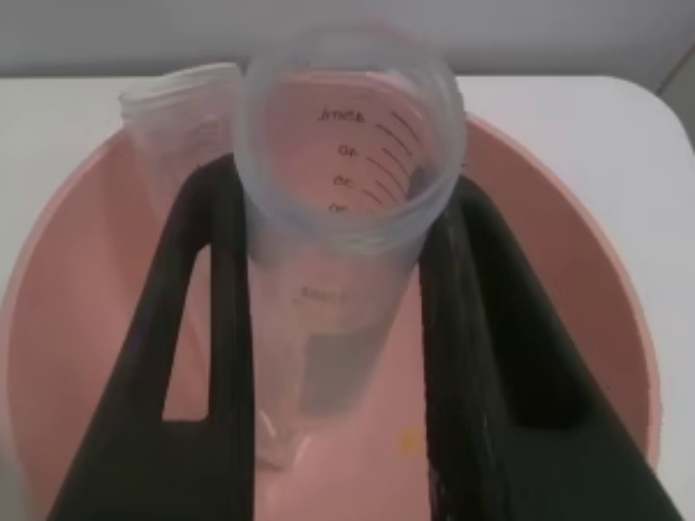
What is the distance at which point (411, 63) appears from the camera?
10.8 centimetres

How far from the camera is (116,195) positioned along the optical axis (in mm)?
191

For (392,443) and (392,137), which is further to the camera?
(392,443)

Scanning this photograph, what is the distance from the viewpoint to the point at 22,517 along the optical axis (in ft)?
0.690

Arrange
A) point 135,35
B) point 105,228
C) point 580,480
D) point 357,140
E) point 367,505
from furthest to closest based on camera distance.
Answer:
1. point 135,35
2. point 367,505
3. point 105,228
4. point 357,140
5. point 580,480

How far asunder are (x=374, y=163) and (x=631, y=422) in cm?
9.7

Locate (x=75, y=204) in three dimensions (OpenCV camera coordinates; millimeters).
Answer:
(-68, -14, 181)

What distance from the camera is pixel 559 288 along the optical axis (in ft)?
0.667

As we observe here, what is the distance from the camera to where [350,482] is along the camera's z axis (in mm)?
223

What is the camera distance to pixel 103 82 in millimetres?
282

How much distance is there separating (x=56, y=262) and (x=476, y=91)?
19.3cm

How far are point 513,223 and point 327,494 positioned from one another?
0.307 feet

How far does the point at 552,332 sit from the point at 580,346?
0.110 m

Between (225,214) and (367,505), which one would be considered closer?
(225,214)

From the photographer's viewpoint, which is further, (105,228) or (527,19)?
(527,19)

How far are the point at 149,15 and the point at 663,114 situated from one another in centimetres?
21.1

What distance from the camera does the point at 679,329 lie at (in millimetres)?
275

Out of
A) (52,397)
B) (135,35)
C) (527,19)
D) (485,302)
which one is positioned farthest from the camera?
(527,19)

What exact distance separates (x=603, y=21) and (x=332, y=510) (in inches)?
8.51

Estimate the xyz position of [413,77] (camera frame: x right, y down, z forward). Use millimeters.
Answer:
(9, -26, 109)

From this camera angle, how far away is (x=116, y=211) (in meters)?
0.193

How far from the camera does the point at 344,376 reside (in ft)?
0.485

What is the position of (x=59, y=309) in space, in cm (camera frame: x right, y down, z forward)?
(-7.0, 1.2, 17.7)
